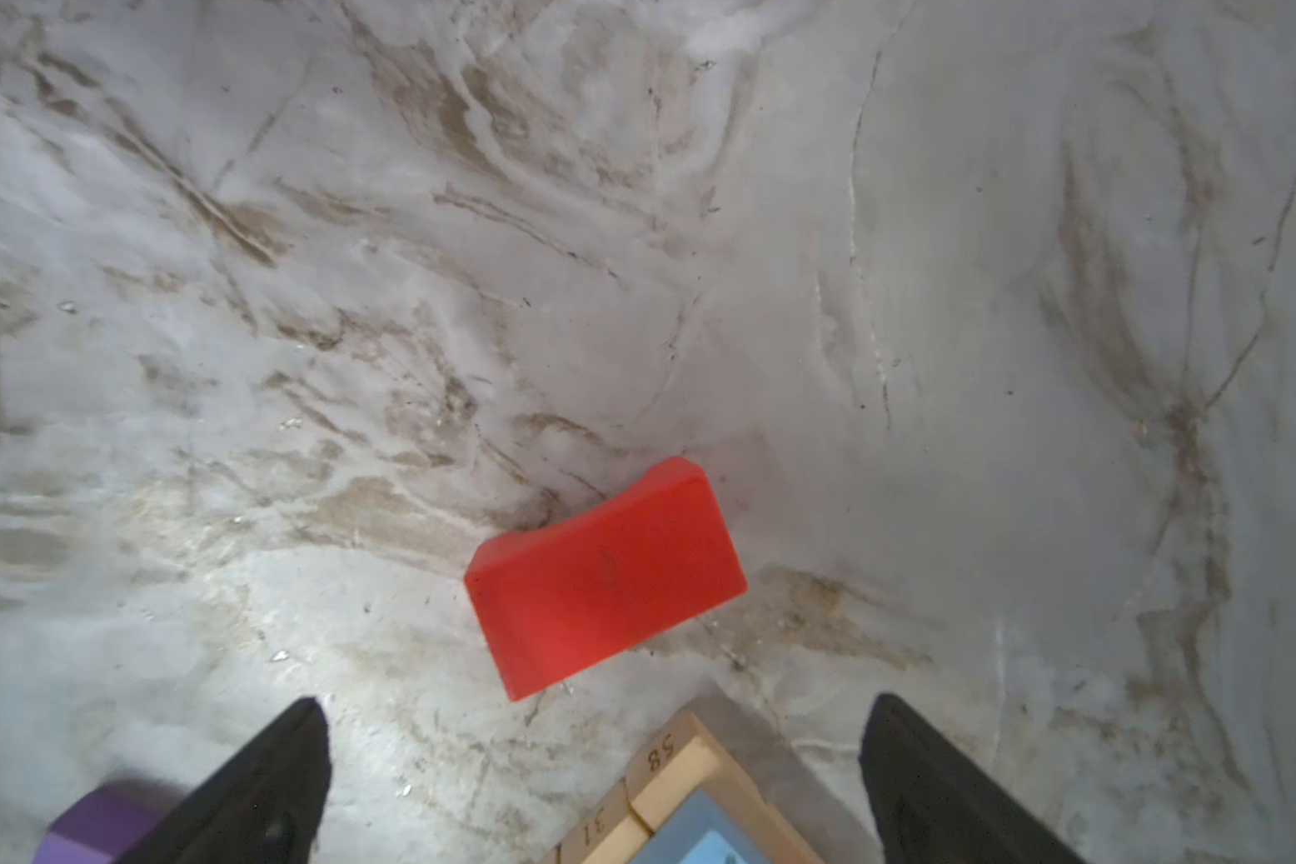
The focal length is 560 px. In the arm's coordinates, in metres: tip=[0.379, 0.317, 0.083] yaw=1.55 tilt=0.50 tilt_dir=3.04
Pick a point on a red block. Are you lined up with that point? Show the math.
Red block: at (606, 578)
Going straight down, the gripper lands at: (584, 644)
Error right in the picture ≈ 0.006 m
Error up in the picture ≈ 0.014 m
Picture right, in the arm's axes = (cos(yaw), sin(yaw)) = (cos(1.55), sin(1.55)) = (0.021, 1.000)
Picture up, in the arm's axes = (-sin(yaw), cos(yaw)) = (-1.000, 0.021)
Move = error right × picture right + error up × picture up = 0.006 × (0.021, 1.000) + 0.014 × (-1.000, 0.021) = (-0.014, 0.006) m
Target = tip + move = (0.379, 0.317) + (-0.014, 0.006) = (0.365, 0.323) m
Distance to move = √((-0.014)² + 0.006²) = 0.015 m
Lined up (within 0.02 m)? 0.015 < 0.02, so yes
